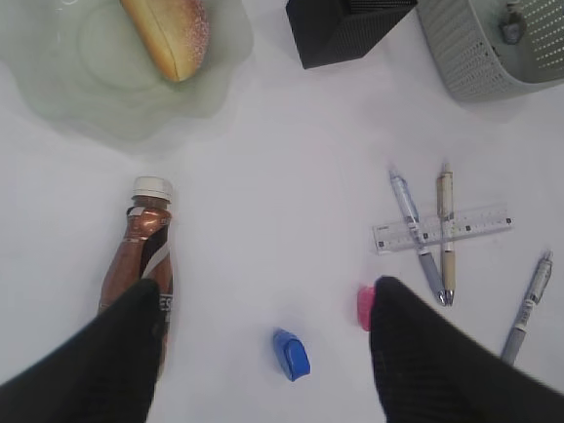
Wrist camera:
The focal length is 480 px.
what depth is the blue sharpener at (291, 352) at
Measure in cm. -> Roughly 41.0 cm from the viewpoint.
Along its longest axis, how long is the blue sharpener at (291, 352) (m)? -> Somewhere around 0.047 m.
